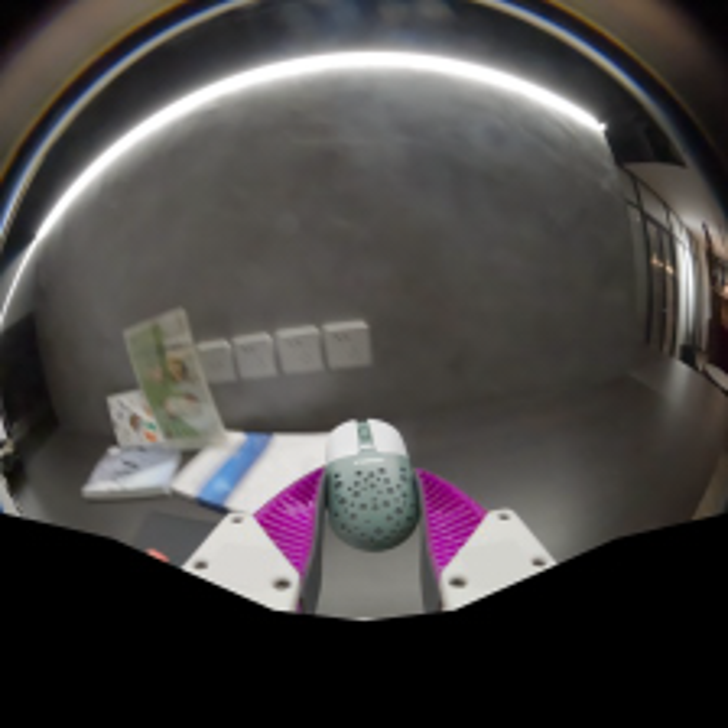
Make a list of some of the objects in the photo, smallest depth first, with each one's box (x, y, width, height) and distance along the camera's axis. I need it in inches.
- white printed box: [107, 390, 55, 58]; 22.7 in
- white wall socket: [198, 341, 39, 43]; 23.0 in
- white wall socket: [234, 332, 42, 48]; 23.1 in
- white wall socket: [276, 325, 49, 49]; 23.2 in
- white wall socket: [322, 322, 52, 48]; 23.4 in

